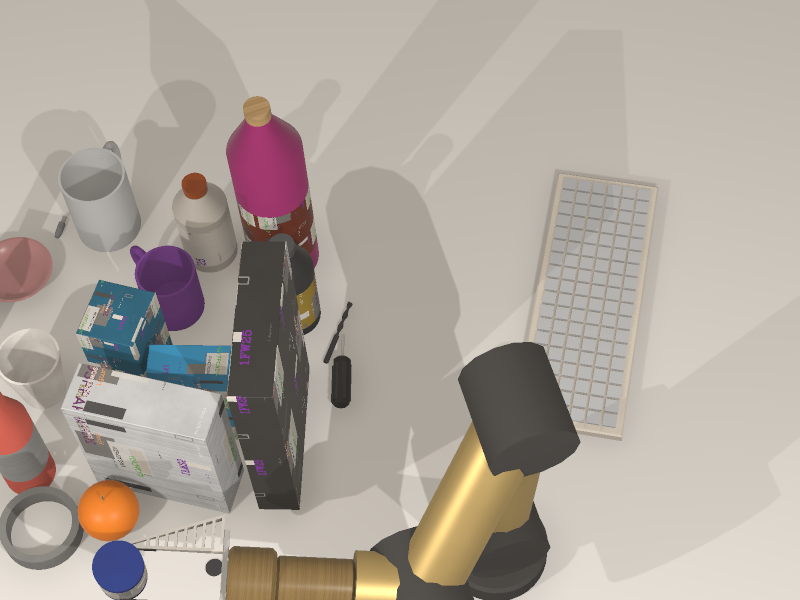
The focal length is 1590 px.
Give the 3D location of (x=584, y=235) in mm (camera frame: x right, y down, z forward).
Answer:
(232, -81, 2005)

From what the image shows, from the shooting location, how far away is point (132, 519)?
5.926 ft

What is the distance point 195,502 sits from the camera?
1.84 m

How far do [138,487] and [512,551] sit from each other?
0.46 meters

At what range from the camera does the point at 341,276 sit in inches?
78.91

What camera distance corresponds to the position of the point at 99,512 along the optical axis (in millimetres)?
1789

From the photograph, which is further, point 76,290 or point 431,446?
point 76,290

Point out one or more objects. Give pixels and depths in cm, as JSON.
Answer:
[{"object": "screwdriver", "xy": [341, 379], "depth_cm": 190.7}]

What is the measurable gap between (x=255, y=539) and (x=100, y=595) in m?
0.18

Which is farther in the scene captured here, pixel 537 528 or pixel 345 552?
pixel 345 552

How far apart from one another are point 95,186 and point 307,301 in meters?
0.34

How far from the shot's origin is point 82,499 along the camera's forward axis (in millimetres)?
1806

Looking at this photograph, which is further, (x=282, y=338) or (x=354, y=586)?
(x=282, y=338)

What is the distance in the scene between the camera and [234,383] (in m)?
1.60

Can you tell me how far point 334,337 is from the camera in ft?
6.41

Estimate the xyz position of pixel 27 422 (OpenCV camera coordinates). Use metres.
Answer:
(-0.412, 0.135, 1.763)

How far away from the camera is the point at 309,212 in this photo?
191.5cm

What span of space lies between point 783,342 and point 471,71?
1.845ft
